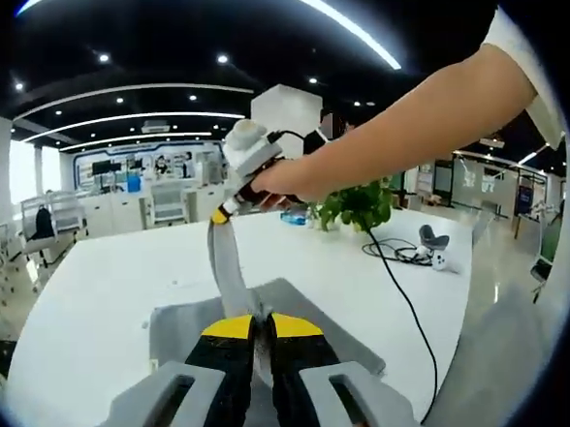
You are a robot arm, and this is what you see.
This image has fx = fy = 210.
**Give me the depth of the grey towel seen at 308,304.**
17.3 inches.

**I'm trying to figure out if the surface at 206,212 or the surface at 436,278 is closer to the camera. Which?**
The surface at 436,278.

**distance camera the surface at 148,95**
137.1 inches.

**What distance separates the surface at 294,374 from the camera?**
2.2 inches.

